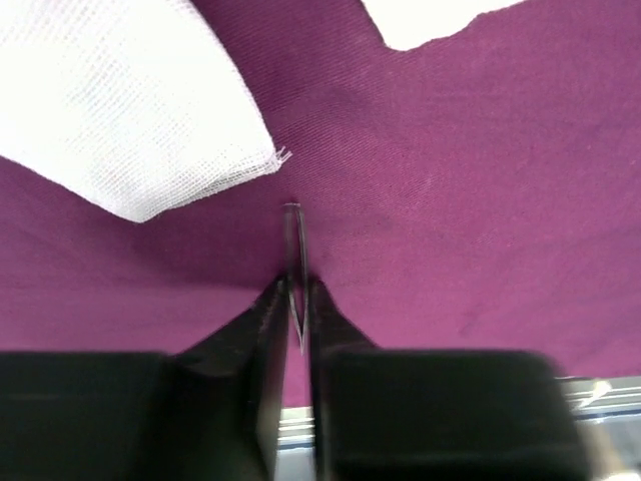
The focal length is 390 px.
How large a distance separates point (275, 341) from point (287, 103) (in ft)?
0.210

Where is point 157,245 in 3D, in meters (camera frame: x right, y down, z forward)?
(-0.047, 0.000, 0.119)

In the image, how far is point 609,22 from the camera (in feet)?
0.270

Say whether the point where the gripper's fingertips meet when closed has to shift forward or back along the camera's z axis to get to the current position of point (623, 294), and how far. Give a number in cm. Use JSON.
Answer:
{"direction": "forward", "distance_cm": 2.9}

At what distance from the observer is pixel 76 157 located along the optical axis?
85 millimetres

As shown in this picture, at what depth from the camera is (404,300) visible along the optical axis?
16.2cm

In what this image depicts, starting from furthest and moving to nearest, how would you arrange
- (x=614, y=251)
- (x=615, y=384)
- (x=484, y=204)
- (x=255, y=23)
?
(x=615, y=384) → (x=614, y=251) → (x=484, y=204) → (x=255, y=23)

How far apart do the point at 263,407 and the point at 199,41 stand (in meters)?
0.077

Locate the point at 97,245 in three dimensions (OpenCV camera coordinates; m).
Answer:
(-0.064, 0.000, 0.117)

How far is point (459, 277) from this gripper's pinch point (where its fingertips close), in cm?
6.3

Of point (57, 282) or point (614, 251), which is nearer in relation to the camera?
point (57, 282)

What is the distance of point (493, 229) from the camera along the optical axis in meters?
0.132

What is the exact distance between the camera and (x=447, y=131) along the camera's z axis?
0.100 m

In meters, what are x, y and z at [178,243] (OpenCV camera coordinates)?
(-0.041, 0.000, 0.119)

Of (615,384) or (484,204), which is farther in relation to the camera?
(615,384)

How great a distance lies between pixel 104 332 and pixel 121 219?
6.4cm

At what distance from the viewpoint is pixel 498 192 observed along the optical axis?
0.119 meters

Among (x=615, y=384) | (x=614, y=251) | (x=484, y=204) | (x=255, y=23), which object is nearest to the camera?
(x=255, y=23)

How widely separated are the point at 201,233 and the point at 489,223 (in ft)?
0.304

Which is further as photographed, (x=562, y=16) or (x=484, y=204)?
(x=484, y=204)

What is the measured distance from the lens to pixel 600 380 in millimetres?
288

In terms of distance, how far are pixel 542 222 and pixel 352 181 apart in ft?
0.234

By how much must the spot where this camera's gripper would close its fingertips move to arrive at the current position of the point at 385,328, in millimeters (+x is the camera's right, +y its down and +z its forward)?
(38, 21, 30)

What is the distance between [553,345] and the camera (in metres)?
0.218

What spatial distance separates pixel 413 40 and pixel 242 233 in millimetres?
71

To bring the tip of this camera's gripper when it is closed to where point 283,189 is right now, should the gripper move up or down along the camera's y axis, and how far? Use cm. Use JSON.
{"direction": "up", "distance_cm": 3.2}

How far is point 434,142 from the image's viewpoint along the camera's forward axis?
102 millimetres
